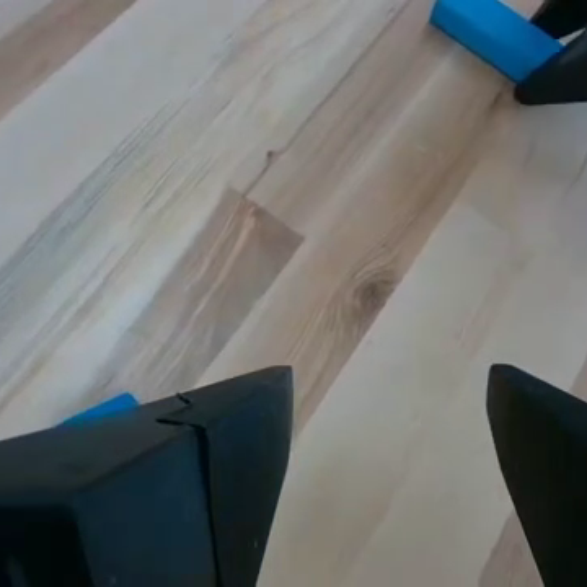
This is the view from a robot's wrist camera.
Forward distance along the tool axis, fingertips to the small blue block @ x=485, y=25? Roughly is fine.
19 centimeters
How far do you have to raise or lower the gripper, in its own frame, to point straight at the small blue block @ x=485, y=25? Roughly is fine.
Up by 9 centimeters
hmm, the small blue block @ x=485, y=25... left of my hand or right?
Right
